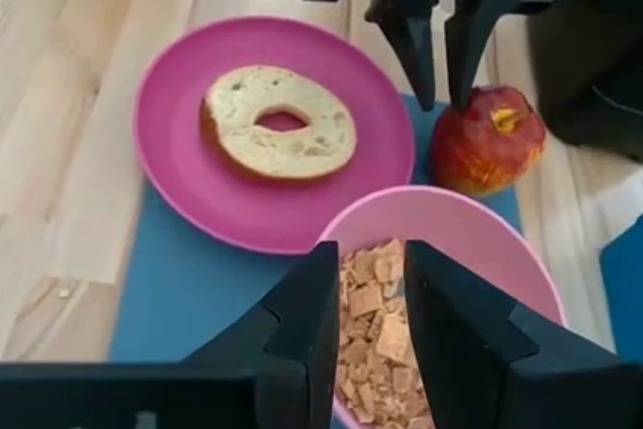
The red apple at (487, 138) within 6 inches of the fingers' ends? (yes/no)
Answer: No.
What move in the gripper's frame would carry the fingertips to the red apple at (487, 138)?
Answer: Right: 3.6 inches, down: 1.3 inches, forward: 8.2 inches.
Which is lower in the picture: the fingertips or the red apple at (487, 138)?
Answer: The fingertips.
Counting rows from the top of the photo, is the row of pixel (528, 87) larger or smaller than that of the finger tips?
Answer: Smaller.
